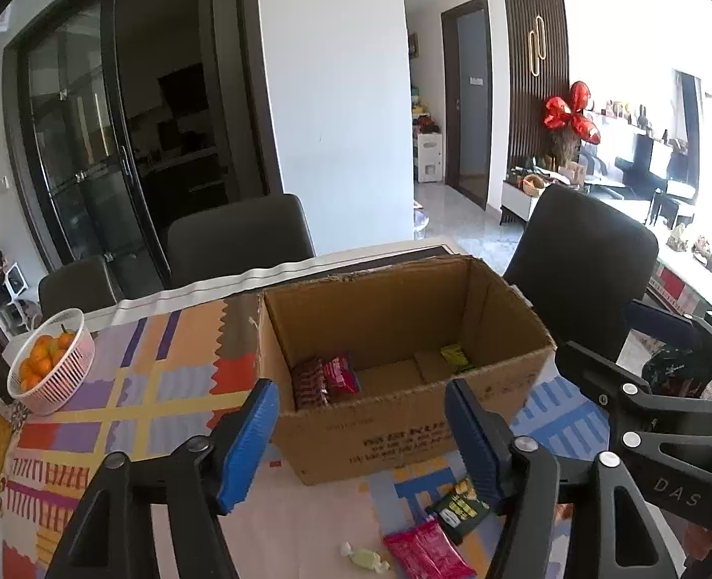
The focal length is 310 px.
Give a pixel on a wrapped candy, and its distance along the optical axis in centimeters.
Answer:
(364,558), 19.2 centimeters

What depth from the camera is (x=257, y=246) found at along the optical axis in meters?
0.71

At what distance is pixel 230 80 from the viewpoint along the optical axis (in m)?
1.07

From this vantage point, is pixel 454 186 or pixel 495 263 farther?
pixel 454 186

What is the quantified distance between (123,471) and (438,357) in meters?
0.36

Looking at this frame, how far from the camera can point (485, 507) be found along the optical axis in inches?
8.56

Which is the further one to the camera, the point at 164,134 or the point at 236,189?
the point at 164,134

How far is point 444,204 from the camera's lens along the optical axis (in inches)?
110.92

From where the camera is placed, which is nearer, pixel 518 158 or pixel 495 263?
pixel 495 263

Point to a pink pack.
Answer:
(428, 558)

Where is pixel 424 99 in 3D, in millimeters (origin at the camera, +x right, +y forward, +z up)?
(833, 3253, 2376)

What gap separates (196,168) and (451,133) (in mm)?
2803

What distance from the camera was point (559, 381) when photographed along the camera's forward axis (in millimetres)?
331

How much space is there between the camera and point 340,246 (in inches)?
57.87

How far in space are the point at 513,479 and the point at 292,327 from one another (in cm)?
28.0

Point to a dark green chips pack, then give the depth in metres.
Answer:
(458,508), 0.222 metres

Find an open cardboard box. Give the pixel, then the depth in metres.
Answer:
(390, 430), 0.212 metres

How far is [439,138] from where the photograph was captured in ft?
10.19

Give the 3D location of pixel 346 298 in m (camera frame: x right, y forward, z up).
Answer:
(-0.010, 0.310, -0.009)

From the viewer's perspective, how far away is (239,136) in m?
1.24

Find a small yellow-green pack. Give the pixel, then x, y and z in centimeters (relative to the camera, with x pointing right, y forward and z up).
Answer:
(458, 357), at (12.6, 35.9, -8.3)

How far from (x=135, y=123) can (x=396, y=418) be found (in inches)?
153.44
